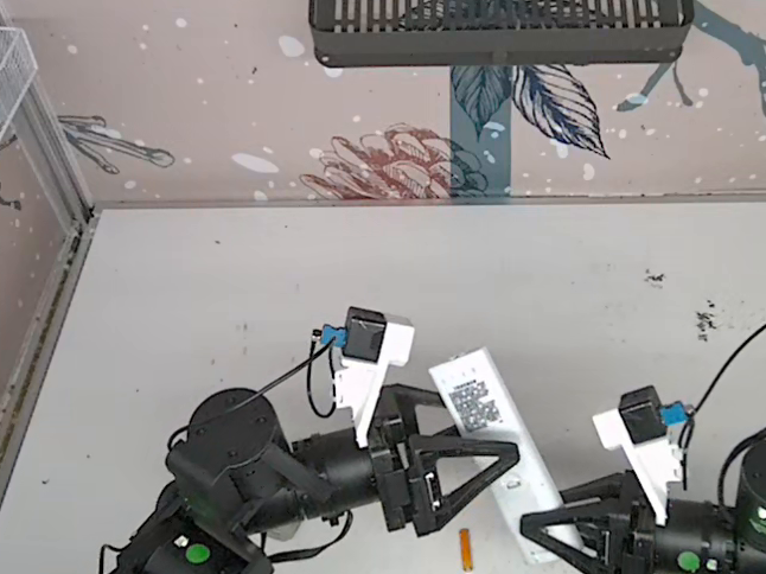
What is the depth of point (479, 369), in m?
0.65
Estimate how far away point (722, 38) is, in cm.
110.3
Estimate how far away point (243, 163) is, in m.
1.25
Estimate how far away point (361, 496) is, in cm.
61.2
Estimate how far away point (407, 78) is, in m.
1.15
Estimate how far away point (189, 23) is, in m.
1.09
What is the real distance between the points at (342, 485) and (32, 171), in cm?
83.6
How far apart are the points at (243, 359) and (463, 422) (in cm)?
49.9
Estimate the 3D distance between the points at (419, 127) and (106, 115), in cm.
43.6
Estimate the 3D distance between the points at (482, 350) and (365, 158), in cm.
65.4
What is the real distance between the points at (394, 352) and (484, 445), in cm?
9.0
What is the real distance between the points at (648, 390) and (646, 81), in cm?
63.8
